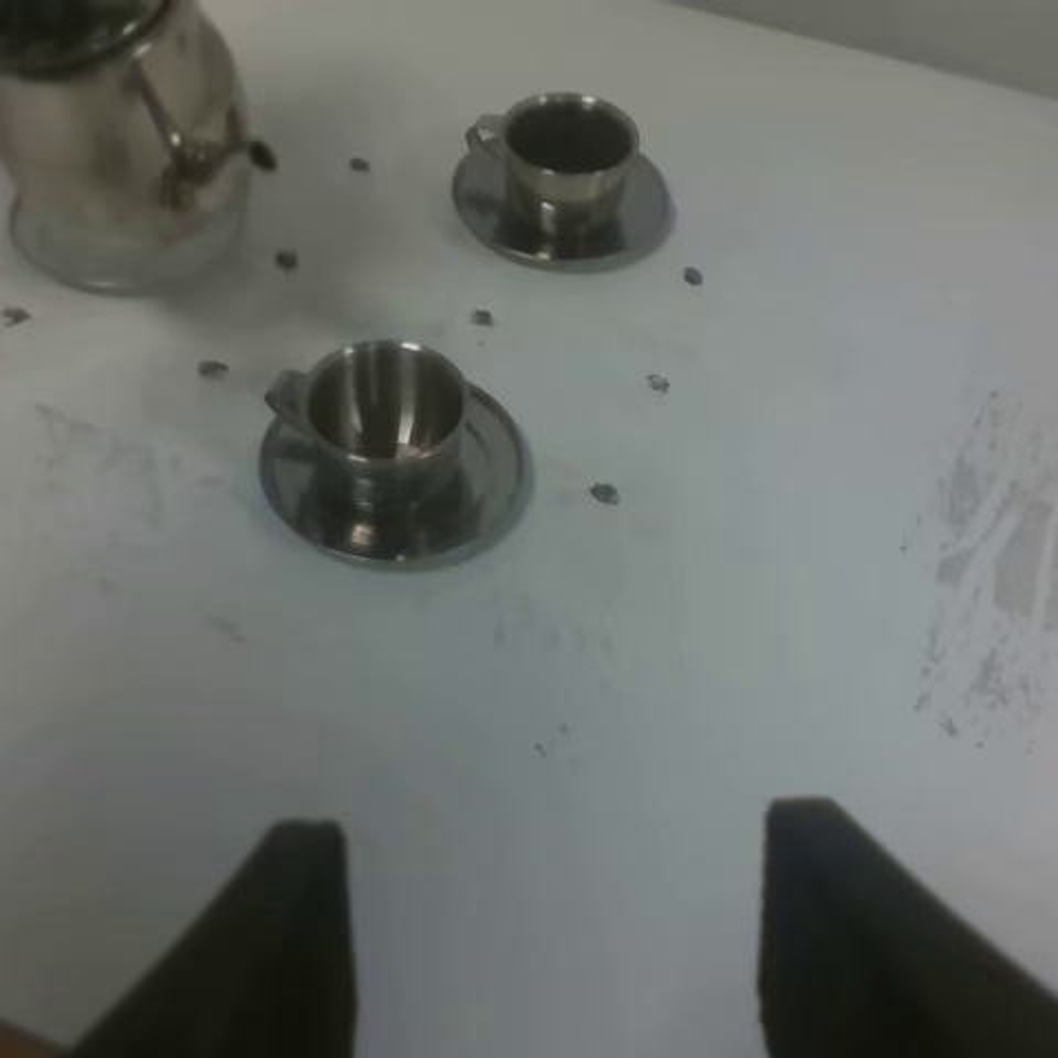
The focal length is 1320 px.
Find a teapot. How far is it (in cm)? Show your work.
Location: (122, 131)
Edges: (0, 161), (240, 87)
Span in pixels = √((240 - 0)² + (161 - 87)²) = 251 px
Physical span ≈ 9.1 cm
Depth = focal length × physical span / span in pixels = 1320 × 9.1 / 251 = 47.9 cm
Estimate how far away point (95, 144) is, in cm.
46.4
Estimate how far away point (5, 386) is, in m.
0.50
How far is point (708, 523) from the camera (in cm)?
47.5
